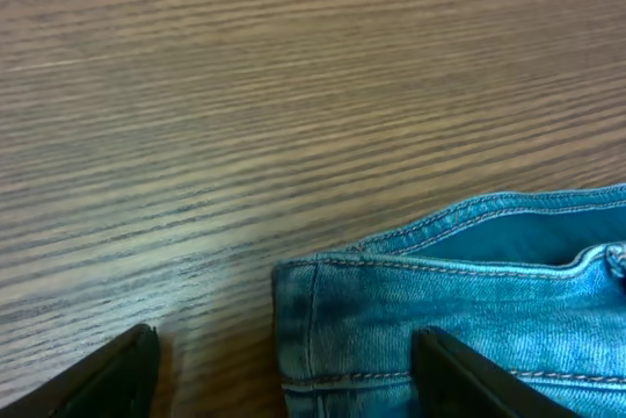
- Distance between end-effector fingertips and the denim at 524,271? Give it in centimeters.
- About 6.5 centimeters from the denim at 524,271.
